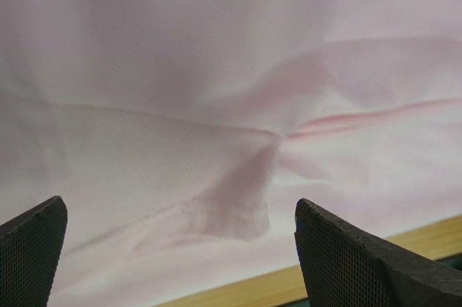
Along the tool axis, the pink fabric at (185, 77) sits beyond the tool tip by 0.051m.
